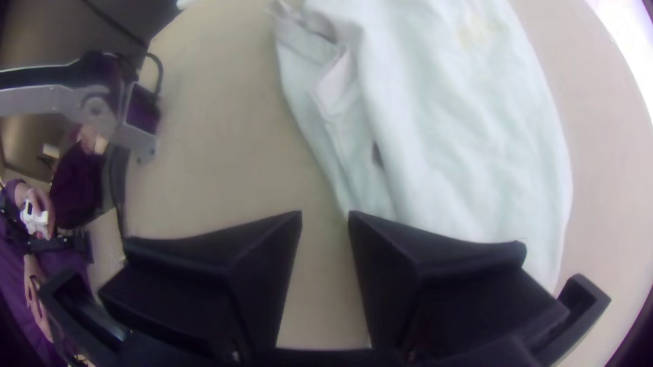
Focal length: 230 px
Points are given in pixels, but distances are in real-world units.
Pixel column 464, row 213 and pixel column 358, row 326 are 10 cm apart.
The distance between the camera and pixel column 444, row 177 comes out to 12 cm.
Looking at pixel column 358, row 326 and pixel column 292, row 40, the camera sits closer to pixel column 358, row 326.
